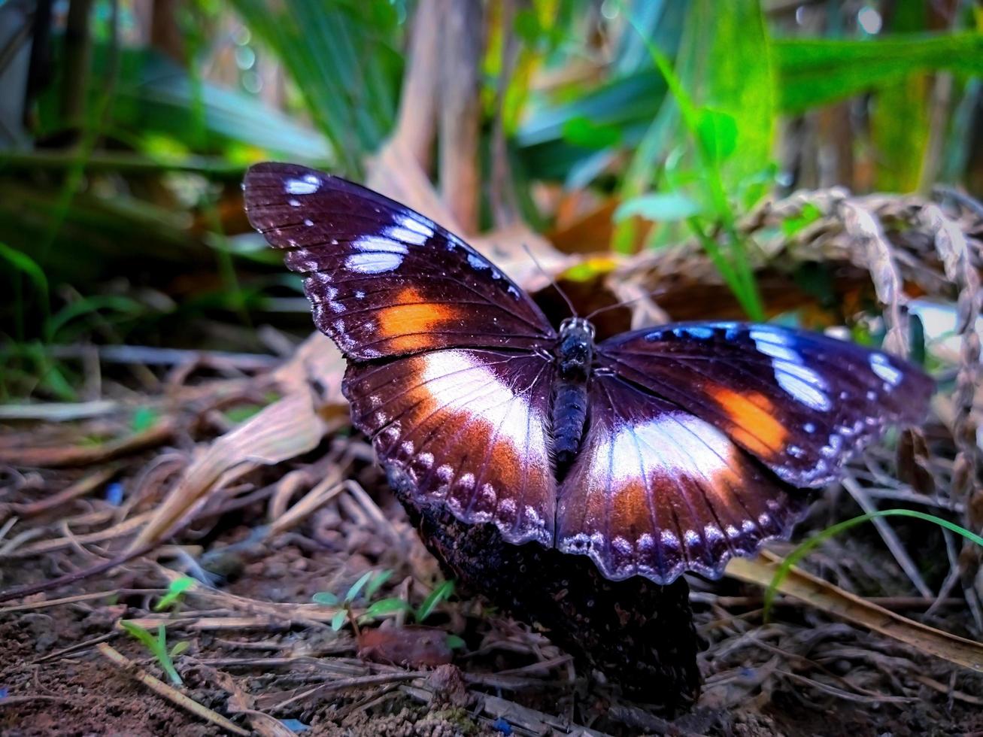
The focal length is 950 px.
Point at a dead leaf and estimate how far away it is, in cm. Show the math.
Pixel: (261, 435)
Edges: (131, 551), (343, 361)
Span in the image = sqrt((343 - 131)^2 + (551 - 361)^2) = 285 px
Actual span: about 3.7 cm
Depth = focal length * actual span / span in the image = 950 * 3.7 / 285 = 12.3 cm
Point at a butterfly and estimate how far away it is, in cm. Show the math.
Pixel: (568, 394)
Edges: (249, 217), (823, 483)
Span in the image = sqrt((823 - 249)^2 + (483 - 217)^2) = 633 px
Actual span: about 7.2 cm
Depth = focal length * actual span / span in the image = 950 * 7.2 / 633 = 10.8 cm
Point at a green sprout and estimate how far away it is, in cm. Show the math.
Pixel: (383, 603)
Edges: (313, 598), (447, 599)
Span in the image = sqrt((447 - 313)^2 + (599 - 598)^2) = 134 px
Actual span: about 1.5 cm
Depth = focal length * actual span / span in the image = 950 * 1.5 / 134 = 10.6 cm
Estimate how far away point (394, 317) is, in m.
0.108
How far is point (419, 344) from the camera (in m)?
0.108
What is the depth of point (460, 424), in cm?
10.3
